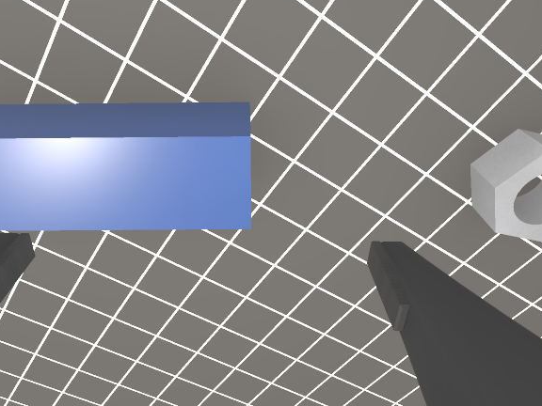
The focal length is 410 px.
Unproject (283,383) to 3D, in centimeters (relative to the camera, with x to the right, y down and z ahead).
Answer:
(0.7, 11.0, 25.7)

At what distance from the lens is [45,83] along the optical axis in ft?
0.50

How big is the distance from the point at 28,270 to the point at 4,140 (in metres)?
0.10

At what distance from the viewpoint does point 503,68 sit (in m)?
0.16

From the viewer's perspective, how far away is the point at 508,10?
148mm

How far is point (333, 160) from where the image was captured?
0.578 ft

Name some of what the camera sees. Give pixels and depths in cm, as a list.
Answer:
- nut (540, 202): 18.3 cm
- block (99, 166): 13.4 cm

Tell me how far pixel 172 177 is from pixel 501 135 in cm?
13.4

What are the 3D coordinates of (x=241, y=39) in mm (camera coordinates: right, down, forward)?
(-11, -60, 147)

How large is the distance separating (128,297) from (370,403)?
168 mm

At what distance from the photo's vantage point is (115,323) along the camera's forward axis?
0.22 m

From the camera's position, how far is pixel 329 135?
170 mm

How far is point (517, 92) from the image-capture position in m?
0.17

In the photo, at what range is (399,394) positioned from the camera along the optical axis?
0.875 ft

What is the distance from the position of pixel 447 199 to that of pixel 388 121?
50 mm
